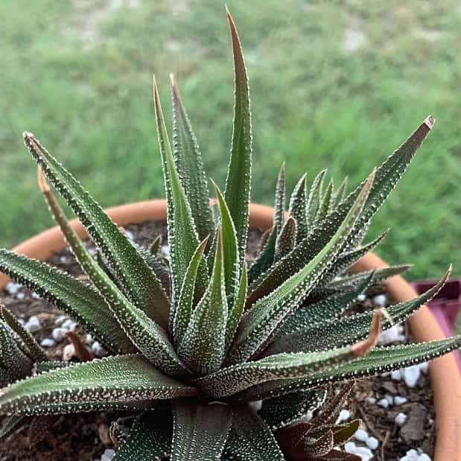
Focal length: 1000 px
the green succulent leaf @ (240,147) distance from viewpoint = 0.321 m
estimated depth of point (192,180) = 0.333 m
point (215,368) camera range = 0.303 m
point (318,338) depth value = 0.315 m
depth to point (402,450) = 0.345 m
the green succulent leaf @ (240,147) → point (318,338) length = 0.066 m
